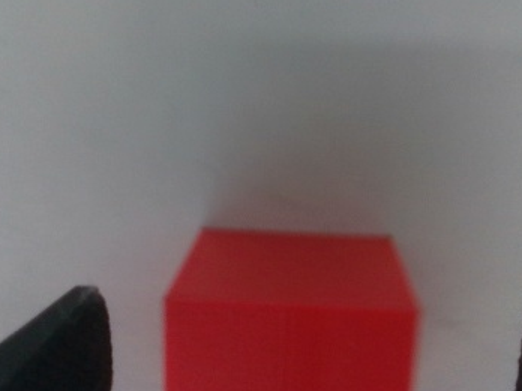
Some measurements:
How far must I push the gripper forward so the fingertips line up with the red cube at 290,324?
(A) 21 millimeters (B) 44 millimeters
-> (A) 21 millimeters
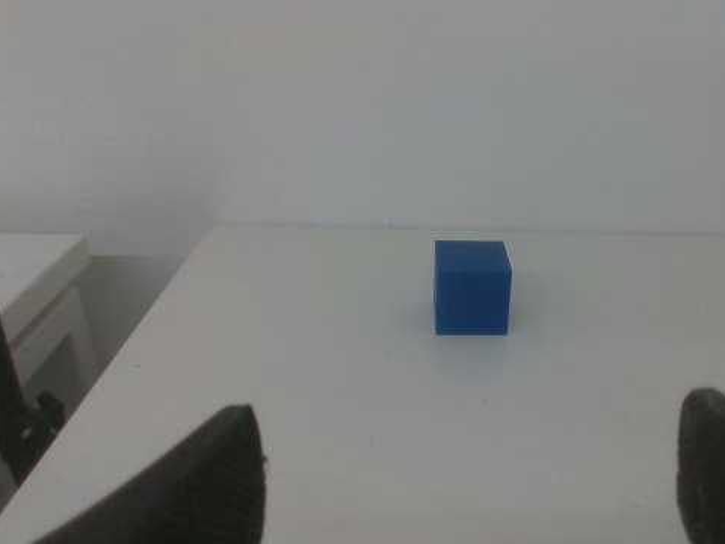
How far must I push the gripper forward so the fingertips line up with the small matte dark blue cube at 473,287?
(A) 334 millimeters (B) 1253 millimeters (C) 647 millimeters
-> (A) 334 millimeters
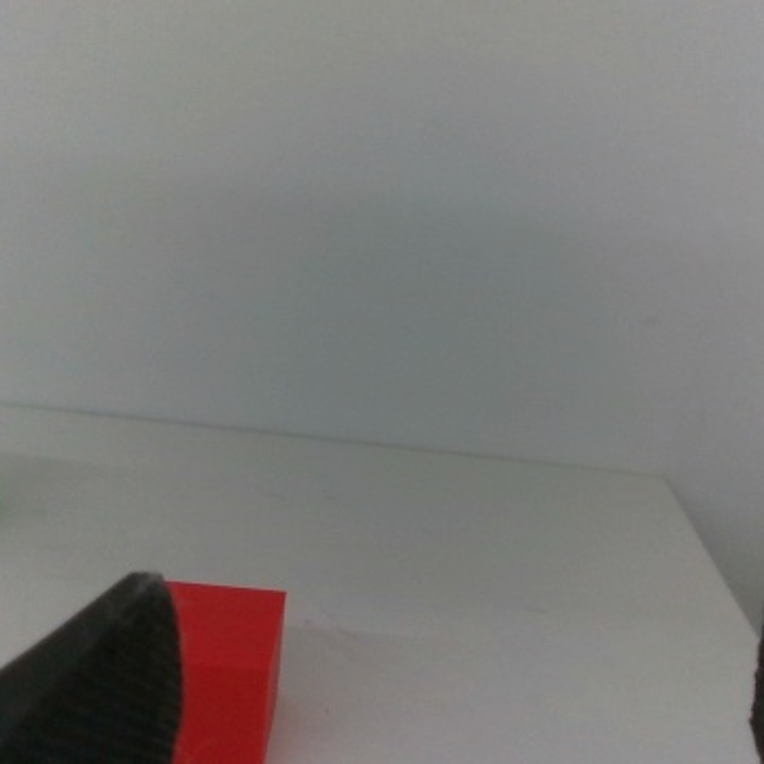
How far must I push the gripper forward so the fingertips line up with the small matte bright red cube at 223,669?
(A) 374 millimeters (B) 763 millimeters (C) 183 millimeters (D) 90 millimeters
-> (C) 183 millimeters
